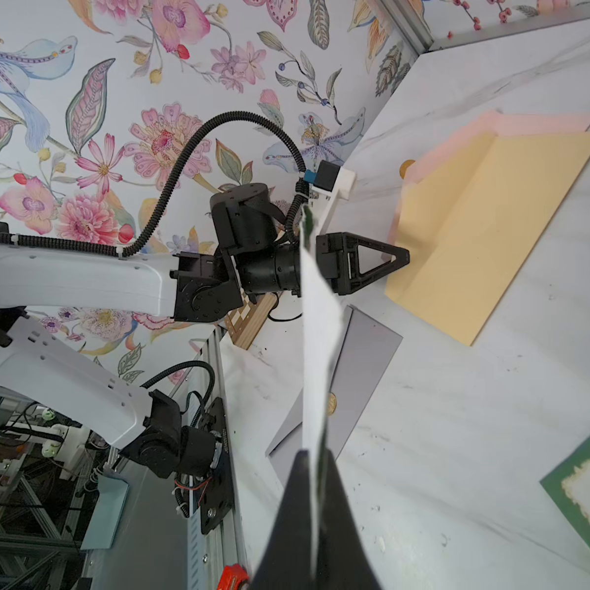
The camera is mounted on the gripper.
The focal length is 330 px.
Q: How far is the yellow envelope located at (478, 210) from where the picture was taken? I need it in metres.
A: The depth is 0.37 metres.
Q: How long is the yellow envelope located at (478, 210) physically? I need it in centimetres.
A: 22 centimetres or so.
